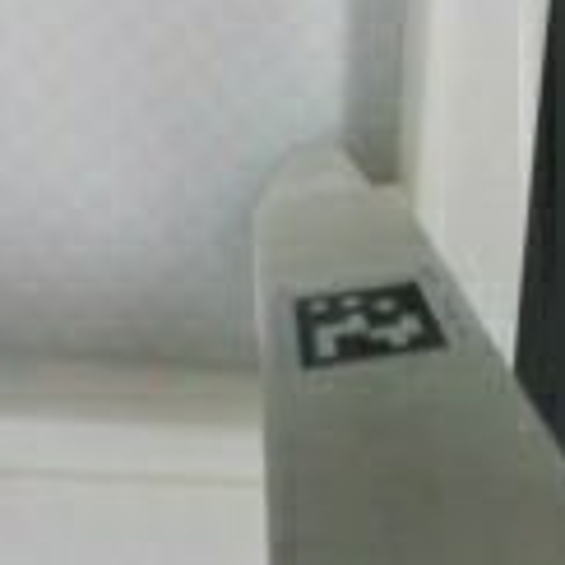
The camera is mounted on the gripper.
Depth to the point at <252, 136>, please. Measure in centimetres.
~18.5 cm.
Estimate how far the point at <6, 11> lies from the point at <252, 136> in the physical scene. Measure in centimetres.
~5.7 cm.
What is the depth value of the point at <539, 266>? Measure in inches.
~7.7 in.
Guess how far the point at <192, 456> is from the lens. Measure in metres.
~0.167 m.
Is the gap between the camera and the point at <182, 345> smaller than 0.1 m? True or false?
False.
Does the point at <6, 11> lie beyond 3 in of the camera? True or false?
True.
